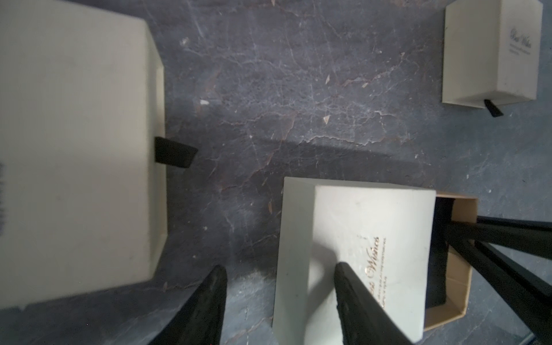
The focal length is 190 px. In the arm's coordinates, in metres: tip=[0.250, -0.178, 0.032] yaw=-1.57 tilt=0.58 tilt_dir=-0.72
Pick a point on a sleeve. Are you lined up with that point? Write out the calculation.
Sleeve: at (373, 223)
Spot straight below the gripper: (263, 255)
Error right in the image ≈ 0.052 m
Error up in the image ≈ 0.021 m
Image right, in the arm's axes = (cos(yaw), sin(yaw)) = (cos(-1.57), sin(-1.57)) = (0.001, -1.000)
Image up, in the arm's axes = (-sin(yaw), cos(yaw)) = (1.000, 0.001)
Move = error right × image right + error up × image up = 0.052 × (0.001, -1.000) + 0.021 × (1.000, 0.001) = (0.021, -0.052) m
Goal = tip + move = (0.250, -0.178) + (0.021, -0.052) = (0.271, -0.230) m
Length of the move = √(0.021² + (-0.052)²) = 0.056 m
Lined up (within 0.02 m)? 0.056 ≥ 0.02, so no
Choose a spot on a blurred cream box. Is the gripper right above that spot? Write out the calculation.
Blurred cream box: at (75, 149)
Spot straight below the gripper: (263, 255)
Error right in the image ≈ -0.067 m
Error up in the image ≈ 0.057 m
Image right, in the arm's axes = (cos(yaw), sin(yaw)) = (cos(-1.57), sin(-1.57)) = (0.001, -1.000)
Image up, in the arm's axes = (-sin(yaw), cos(yaw)) = (1.000, 0.001)
Move = error right × image right + error up × image up = -0.067 × (0.001, -1.000) + 0.057 × (1.000, 0.001) = (0.057, 0.067) m
Goal = tip + move = (0.250, -0.178) + (0.057, 0.067) = (0.307, -0.111) m
Length of the move = √(0.057² + 0.067²) = 0.088 m
Lined up (within 0.02 m)? 0.088 ≥ 0.02, so no
